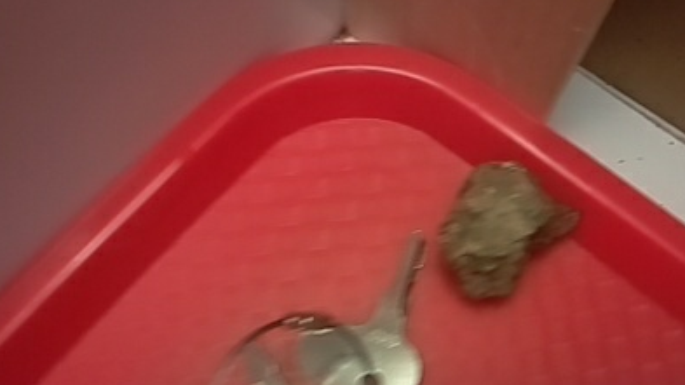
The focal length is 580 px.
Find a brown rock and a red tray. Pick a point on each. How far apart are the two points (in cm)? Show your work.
Brown rock: pixel (502, 216), depth ≈ 14.4 cm
Red tray: pixel (278, 206), depth ≈ 17.9 cm
Gap in the image plane ≈ 6.2 cm
Depth gap = 17.9 - 14.4 = 3.5 cm
Total distance = sqrt(gap in the image plane^2 + depth gap^2) = sqrt(6.2^2 + 3.5^2) = 7.1 cm
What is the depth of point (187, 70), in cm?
16.2
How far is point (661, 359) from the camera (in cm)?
16.1
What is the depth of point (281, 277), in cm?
17.2
